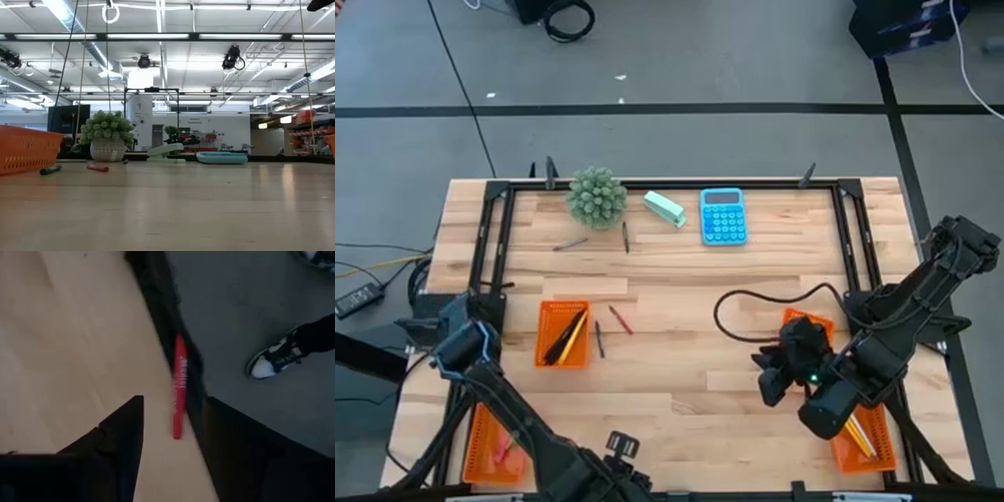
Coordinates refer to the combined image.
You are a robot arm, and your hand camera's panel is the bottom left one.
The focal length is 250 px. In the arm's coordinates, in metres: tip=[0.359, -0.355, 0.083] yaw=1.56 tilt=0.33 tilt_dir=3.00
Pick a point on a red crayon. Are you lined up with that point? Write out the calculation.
Red crayon: pixel (178, 384)
Spot straight below the gripper: (163, 389)
Error right in the picture ≈ 0.012 m
Error up in the picture ≈ 0.005 m
Picture right, in the arm's axes = (cos(yaw), sin(yaw)) = (cos(1.56), sin(1.56)) = (0.011, 1.000)
Picture up, in the arm's axes = (-sin(yaw), cos(yaw)) = (-1.000, 0.011)
Move = error right · picture right + error up · picture up = 0.012 · (0.011, 1.000) + 0.005 · (-1.000, 0.011) = (-0.005, 0.012) m
New position = tip + move = (0.359, -0.355) + (-0.005, 0.012) = (0.354, -0.343) m
Length of the move = √((-0.005)² + 0.012²) = 0.013 m
Lined up (within 0.02 m)? 0.013 < 0.02, so yes
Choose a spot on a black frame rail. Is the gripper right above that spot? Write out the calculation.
Black frame rail: pixel (161, 297)
Spot straight below the gripper: (163, 389)
Error right in the picture ≈ -0.002 m
Error up in the picture ≈ 0.071 m
Picture right, in the arm's axes = (cos(yaw), sin(yaw)) = (cos(1.56), sin(1.56)) = (0.011, 1.000)
Picture up, in the arm's axes = (-sin(yaw), cos(yaw)) = (-1.000, 0.011)
Move = error right · picture right + error up · picture up = -0.002 · (0.011, 1.000) + 0.071 · (-1.000, 0.011) = (-0.071, -0.001) m
New position = tip + move = (0.359, -0.355) + (-0.071, -0.001) = (0.288, -0.356) m
Length of the move = √((-0.071)² + (-0.001)²) = 0.071 m
Lined up (within 0.02 m)? 0.071 ≥ 0.02, so no
